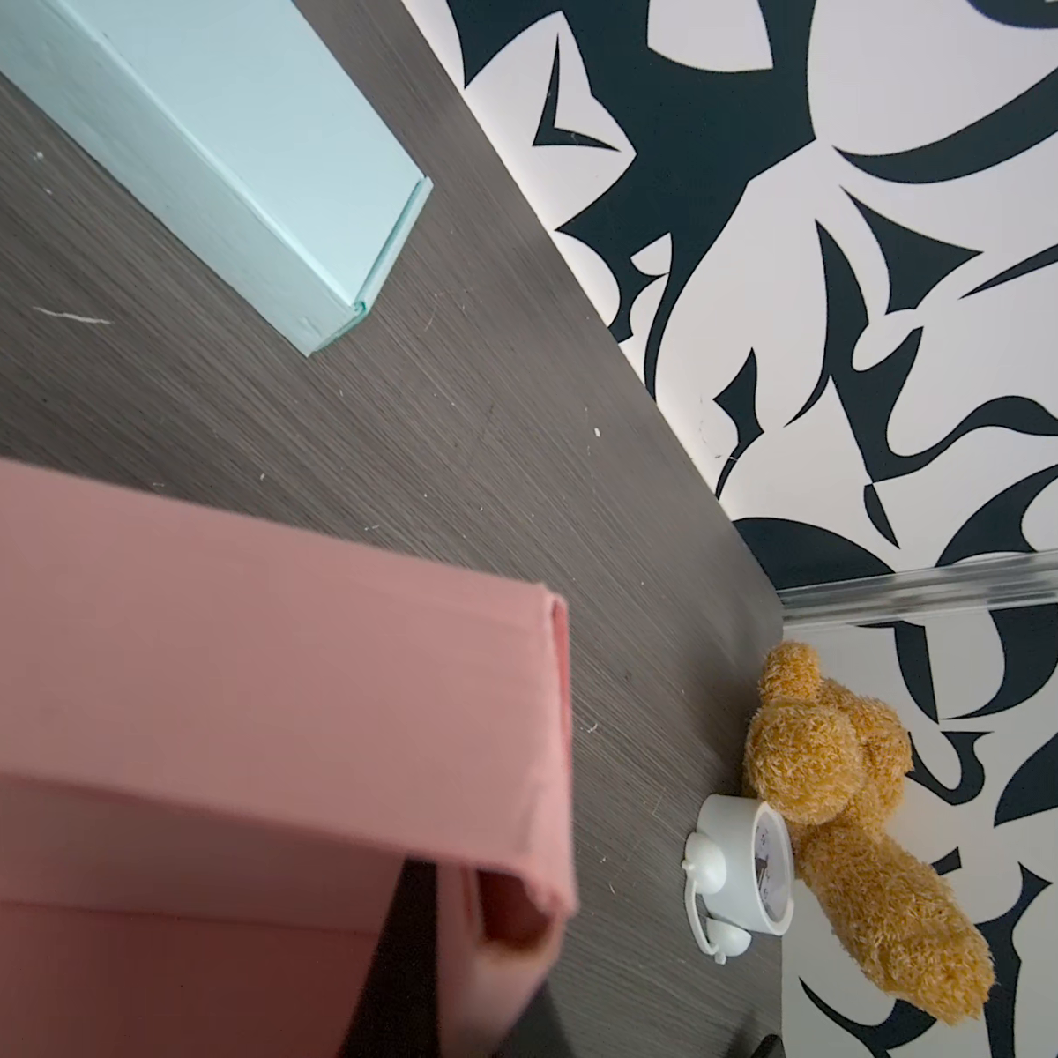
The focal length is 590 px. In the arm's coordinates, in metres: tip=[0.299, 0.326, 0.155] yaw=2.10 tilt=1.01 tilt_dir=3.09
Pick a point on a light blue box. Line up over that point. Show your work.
Light blue box: pixel (200, 93)
Going straight down, the gripper lands at: (153, 809)
Offset right in the image ≈ -0.031 m (measured parallel to the ground, though from here the point appears right of the landing spot)
Offset up in the image ≈ 0.232 m
Image right, in the arm's axes = (cos(yaw), sin(yaw)) = (cos(2.10), sin(2.10)) = (-0.505, 0.863)
Image up, in the arm's axes = (-sin(yaw), cos(yaw)) = (-0.863, -0.505)
Move = offset right × image right + offset up × image up = -0.031 × (-0.505, 0.863) + 0.232 × (-0.863, -0.505) = (-0.185, -0.144) m
New position = tip + move = (0.299, 0.326) + (-0.185, -0.144) = (0.114, 0.182) m
Distance to move = √((-0.185)² + (-0.144)²) = 0.234 m
Lined up already (within 0.02 m)? 0.234 ≥ 0.02, so no
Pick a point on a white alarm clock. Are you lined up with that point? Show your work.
White alarm clock: pixel (741, 872)
Going straight down, the gripper lands at: (153, 809)
Offset right in the image ≈ 0.398 m
Offset up in the image ≈ -0.065 m
Image right, in the arm's axes = (cos(yaw), sin(yaw)) = (cos(2.10), sin(2.10)) = (-0.505, 0.863)
Image up, in the arm's axes = (-sin(yaw), cos(yaw)) = (-0.863, -0.505)
Move = offset right × image right + offset up × image up = 0.398 × (-0.505, 0.863) + (-0.065) × (-0.863, -0.505) = (-0.145, 0.376) m
New position = tip + move = (0.299, 0.326) + (-0.145, 0.376) = (0.154, 0.702) m
Distance to move = √((-0.145)² + 0.376²) = 0.403 m
Lined up (within 0.02 m)? 0.403 ≥ 0.02, so no
